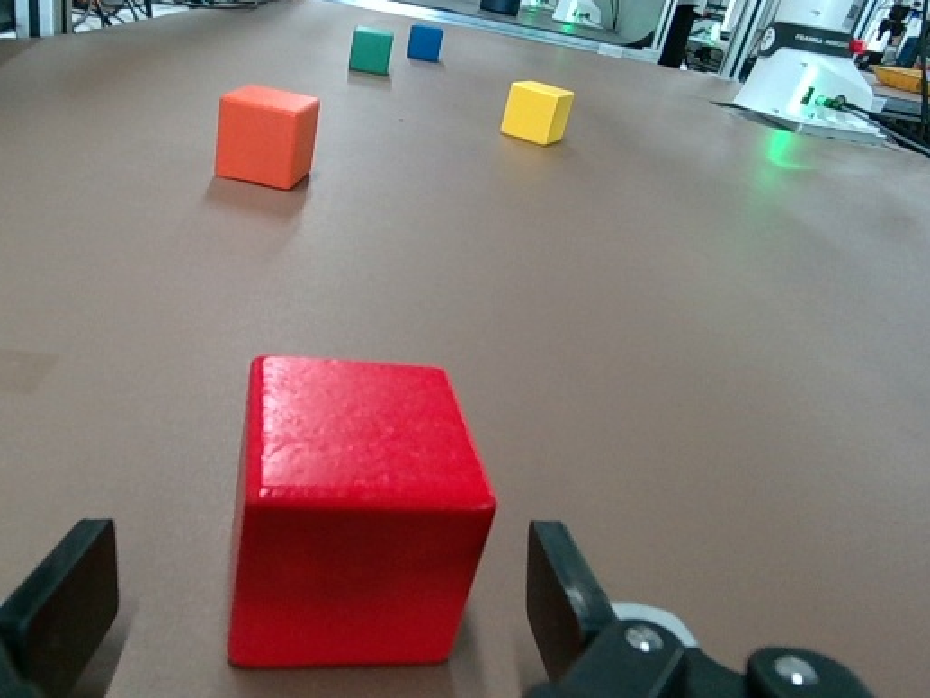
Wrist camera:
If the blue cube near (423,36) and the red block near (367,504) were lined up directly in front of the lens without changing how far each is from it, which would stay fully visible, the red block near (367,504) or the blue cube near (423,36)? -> the red block
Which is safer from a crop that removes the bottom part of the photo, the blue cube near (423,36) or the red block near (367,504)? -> the blue cube
